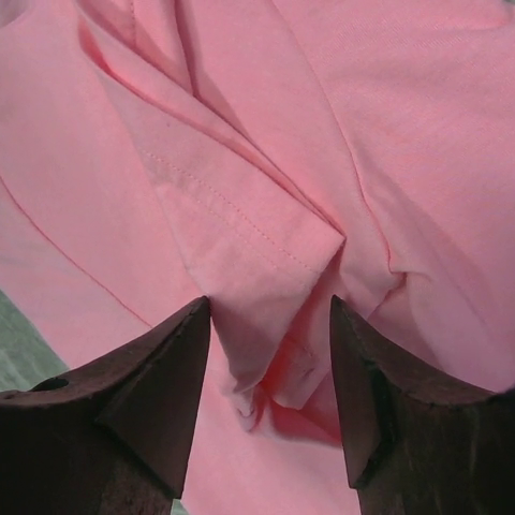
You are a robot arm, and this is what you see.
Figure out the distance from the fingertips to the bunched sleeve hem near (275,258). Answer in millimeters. Approximately 18 mm.
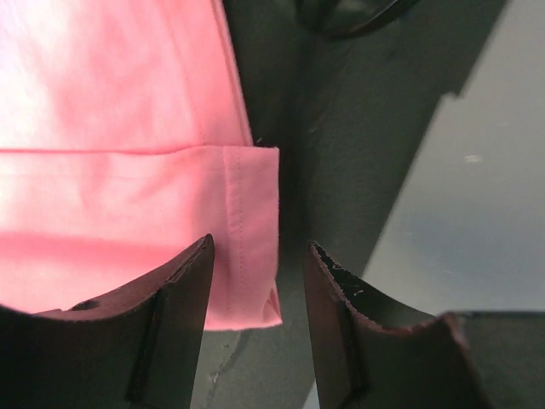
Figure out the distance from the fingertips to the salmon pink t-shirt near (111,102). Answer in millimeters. Approximately 86 mm.
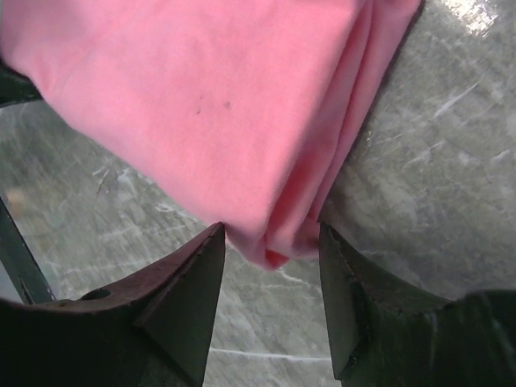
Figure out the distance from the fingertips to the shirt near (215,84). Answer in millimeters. Approximately 65 mm.
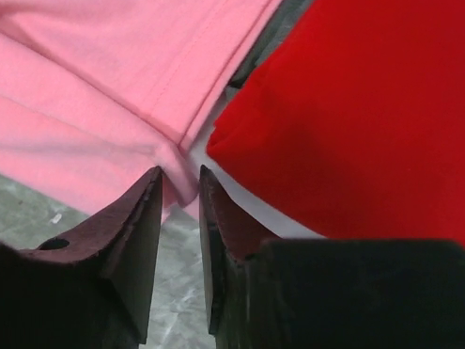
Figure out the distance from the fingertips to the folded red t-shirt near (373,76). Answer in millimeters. Approximately 79 mm.
